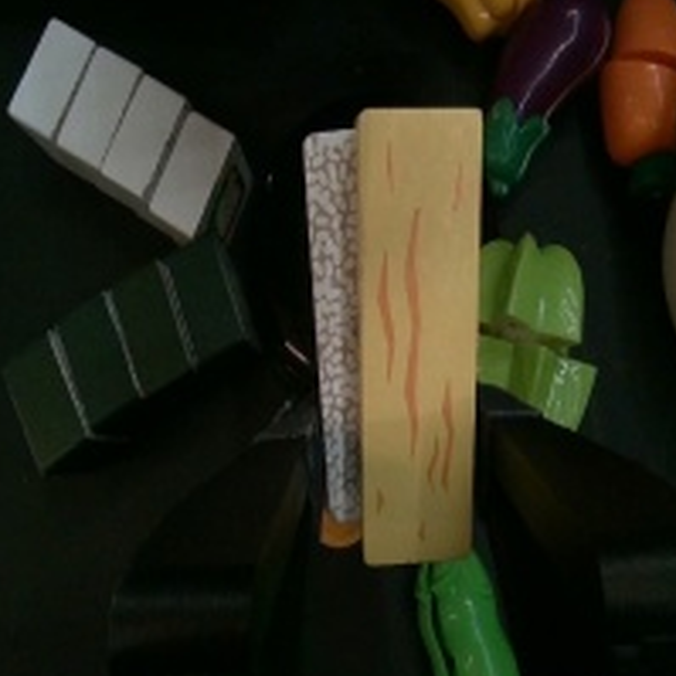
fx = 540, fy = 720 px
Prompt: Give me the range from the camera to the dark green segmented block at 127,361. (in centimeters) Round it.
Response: 20 centimeters

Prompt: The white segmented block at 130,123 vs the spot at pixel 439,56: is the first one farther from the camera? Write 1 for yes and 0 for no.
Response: 0

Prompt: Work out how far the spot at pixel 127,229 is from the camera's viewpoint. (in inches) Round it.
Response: 10 inches

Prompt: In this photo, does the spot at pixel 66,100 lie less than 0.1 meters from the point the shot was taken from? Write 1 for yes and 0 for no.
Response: 0

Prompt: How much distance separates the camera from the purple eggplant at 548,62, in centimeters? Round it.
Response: 23 centimeters

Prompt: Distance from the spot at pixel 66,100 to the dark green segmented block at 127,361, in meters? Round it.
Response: 0.09 meters

